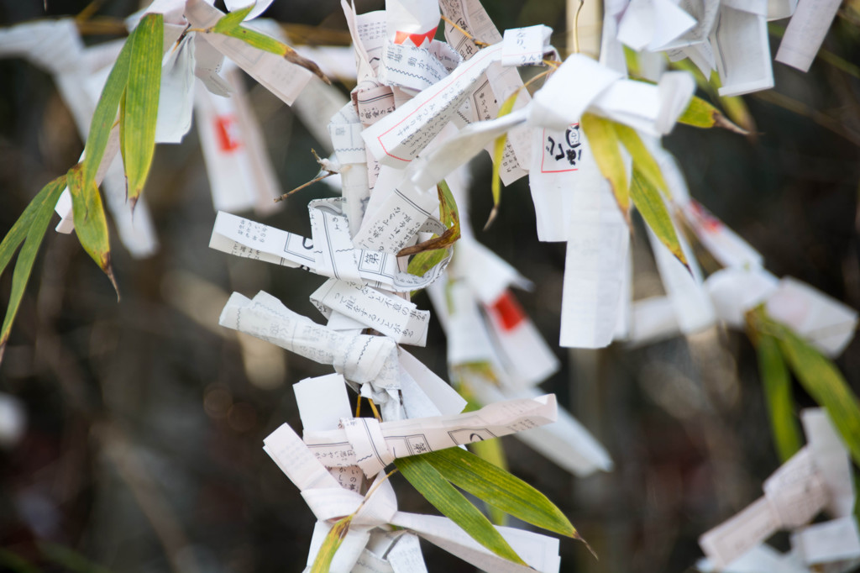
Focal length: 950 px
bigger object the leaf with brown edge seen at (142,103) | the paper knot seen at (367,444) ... the leaf with brown edge
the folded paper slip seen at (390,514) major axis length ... 0.139 meters
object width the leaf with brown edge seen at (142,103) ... 0.015 meters
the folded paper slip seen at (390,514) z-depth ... 0.411 meters
